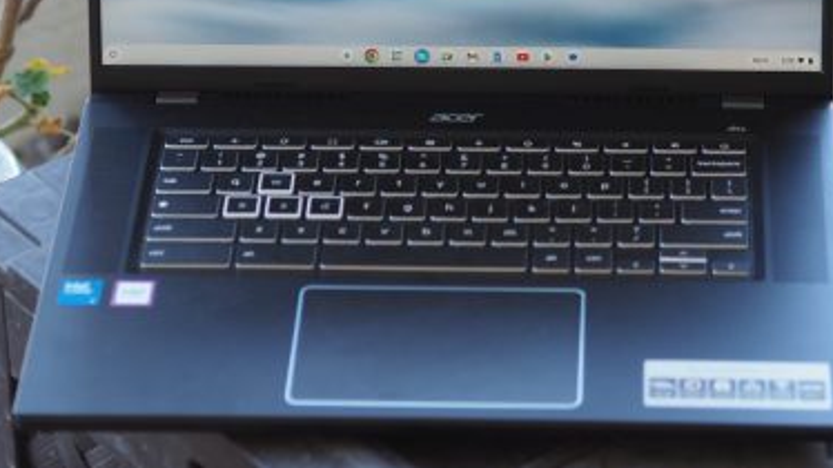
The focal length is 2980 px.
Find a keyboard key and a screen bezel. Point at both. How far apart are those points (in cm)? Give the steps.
Keyboard key: pixel (424, 259), depth ≈ 133.9 cm
Screen bezel: pixel (464, 72), depth ≈ 142.8 cm
Gap in the image plane ≈ 8.4 cm
Depth gap = 142.8 - 133.9 = 8.9 cm
Total distance = √(gap in the image plane² + depth gap²) = √(8.4² + 8.9²) = 12.2 cm
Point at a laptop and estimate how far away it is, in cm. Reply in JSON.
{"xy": [457, 21], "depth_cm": 142.5}
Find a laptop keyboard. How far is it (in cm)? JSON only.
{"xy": [451, 203], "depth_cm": 136.5}
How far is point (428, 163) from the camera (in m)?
1.387
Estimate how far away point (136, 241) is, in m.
1.351
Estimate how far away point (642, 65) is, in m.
1.422
